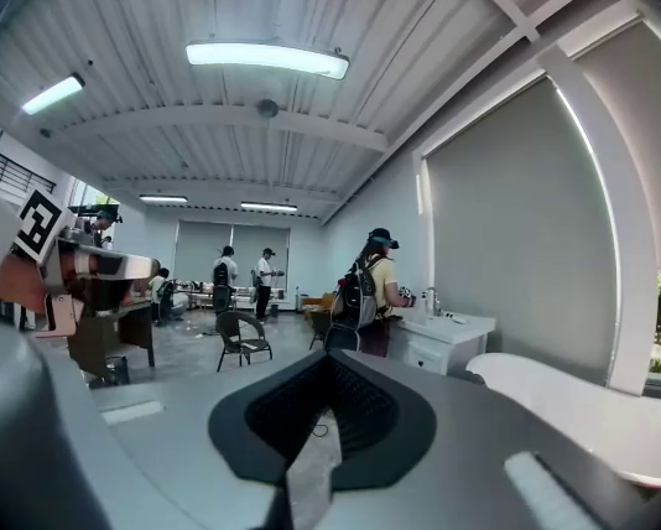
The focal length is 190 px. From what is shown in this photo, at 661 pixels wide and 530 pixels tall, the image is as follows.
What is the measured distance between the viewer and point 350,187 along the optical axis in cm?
340.7

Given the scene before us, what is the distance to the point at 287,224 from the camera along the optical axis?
16.780ft

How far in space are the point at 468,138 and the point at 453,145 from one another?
0.192 metres

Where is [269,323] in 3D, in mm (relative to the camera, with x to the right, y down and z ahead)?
(-1373, 1326, 4025)

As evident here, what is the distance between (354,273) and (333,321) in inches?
14.85

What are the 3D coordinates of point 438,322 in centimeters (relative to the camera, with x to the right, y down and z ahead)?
(79.3, 42.6, 124.3)

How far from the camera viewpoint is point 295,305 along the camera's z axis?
516.9 centimetres

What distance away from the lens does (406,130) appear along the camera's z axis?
1.726 metres

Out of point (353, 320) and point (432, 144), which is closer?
point (353, 320)

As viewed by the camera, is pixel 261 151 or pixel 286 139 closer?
pixel 286 139

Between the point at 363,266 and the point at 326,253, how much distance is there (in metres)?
4.107

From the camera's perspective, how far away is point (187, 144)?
207.7cm

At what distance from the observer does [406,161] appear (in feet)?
6.822

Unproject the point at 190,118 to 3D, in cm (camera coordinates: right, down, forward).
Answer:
(-154.2, -159.6, 143.3)

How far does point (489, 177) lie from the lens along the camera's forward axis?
1.209 meters

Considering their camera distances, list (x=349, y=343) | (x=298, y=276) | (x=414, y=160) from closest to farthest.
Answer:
(x=349, y=343), (x=414, y=160), (x=298, y=276)

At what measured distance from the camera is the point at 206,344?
2.414 metres

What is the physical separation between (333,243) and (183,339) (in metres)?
3.852

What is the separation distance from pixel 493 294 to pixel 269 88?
9.010ft

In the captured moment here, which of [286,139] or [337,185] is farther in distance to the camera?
[337,185]

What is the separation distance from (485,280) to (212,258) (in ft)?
18.367

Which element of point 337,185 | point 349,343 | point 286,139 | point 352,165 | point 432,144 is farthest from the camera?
point 337,185

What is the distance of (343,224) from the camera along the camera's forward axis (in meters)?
4.245
